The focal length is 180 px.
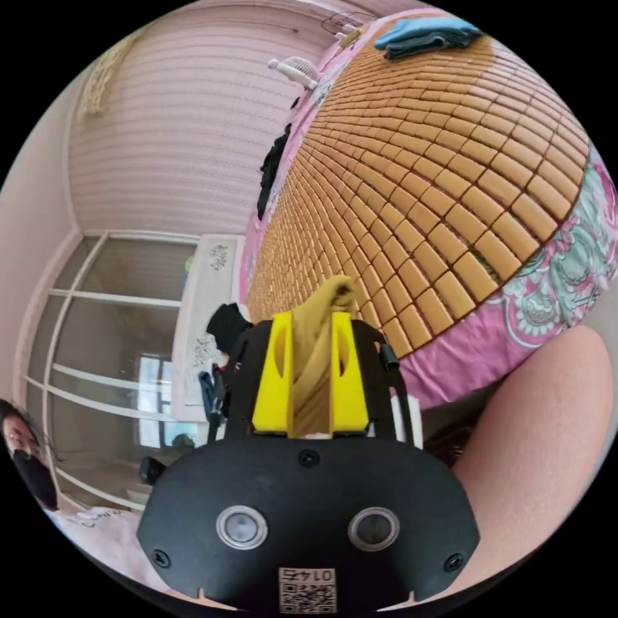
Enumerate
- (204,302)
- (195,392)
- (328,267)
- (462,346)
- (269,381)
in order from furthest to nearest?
(204,302) > (195,392) > (328,267) > (462,346) > (269,381)

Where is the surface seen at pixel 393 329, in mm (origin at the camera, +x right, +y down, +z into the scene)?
(87, 21, 177)

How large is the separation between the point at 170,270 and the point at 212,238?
58.9 cm

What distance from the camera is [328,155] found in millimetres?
346

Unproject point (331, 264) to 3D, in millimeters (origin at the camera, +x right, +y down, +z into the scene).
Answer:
(37, -74, 301)

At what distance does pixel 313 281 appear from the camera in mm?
358

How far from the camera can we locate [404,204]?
0.550 feet

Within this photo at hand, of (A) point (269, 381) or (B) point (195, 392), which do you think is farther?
(B) point (195, 392)

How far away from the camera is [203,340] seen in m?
1.22

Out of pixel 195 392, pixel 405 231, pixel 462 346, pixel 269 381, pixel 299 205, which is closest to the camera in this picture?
pixel 269 381

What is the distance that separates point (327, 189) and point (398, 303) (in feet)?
0.98

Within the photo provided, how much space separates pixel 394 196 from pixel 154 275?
7.547 ft

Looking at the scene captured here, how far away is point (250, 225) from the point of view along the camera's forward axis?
5.356ft

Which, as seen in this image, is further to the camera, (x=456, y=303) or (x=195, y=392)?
(x=195, y=392)

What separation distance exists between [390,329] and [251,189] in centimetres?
198.6

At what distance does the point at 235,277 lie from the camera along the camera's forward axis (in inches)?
63.70

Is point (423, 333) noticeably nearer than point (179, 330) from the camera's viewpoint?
Yes

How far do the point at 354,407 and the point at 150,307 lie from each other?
2.03 meters

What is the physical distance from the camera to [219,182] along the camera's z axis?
144.7 centimetres

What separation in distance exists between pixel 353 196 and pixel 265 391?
0.968ft

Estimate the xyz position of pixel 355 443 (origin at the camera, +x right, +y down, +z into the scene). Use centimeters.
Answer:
(1.4, 4.0, 4.5)

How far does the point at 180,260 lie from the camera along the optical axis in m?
1.78

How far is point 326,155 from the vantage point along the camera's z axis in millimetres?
355
